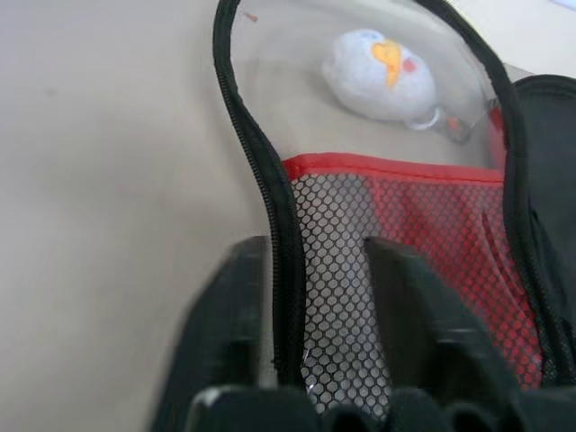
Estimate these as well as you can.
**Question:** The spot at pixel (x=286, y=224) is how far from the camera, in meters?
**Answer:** 0.111 m

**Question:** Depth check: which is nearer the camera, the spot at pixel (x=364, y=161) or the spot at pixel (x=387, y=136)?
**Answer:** the spot at pixel (x=364, y=161)

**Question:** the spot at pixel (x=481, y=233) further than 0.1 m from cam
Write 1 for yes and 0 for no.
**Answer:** 1

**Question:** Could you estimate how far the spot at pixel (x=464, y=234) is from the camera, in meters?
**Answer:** 0.141 m

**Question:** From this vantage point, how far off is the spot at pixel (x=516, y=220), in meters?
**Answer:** 0.149 m

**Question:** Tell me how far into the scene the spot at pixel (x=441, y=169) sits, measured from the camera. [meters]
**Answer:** 0.151 m

